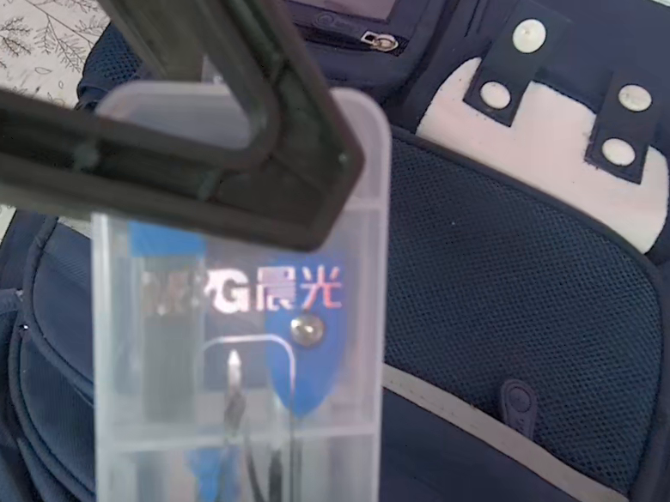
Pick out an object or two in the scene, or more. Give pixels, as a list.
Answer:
- clear compass case (239,449)

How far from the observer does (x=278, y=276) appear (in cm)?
7.9

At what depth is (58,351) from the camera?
20.4cm

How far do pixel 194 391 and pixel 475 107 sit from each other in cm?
24.3

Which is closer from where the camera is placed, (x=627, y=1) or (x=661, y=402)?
(x=661, y=402)

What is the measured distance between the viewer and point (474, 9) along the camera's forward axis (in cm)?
32.2

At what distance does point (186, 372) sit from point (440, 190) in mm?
195

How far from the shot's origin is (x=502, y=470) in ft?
0.676

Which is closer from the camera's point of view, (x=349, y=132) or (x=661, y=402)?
(x=349, y=132)

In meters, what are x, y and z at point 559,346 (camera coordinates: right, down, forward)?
(0.082, 0.034, 0.237)

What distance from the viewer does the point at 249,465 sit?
0.079 meters

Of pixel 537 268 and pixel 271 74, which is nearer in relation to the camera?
pixel 271 74

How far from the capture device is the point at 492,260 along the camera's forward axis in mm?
245

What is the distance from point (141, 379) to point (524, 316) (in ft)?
0.627

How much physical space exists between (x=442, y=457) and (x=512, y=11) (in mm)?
229

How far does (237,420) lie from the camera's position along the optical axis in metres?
0.078

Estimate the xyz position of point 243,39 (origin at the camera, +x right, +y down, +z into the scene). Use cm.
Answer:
(-1.1, -2.4, 6.7)

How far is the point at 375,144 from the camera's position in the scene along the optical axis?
82 millimetres
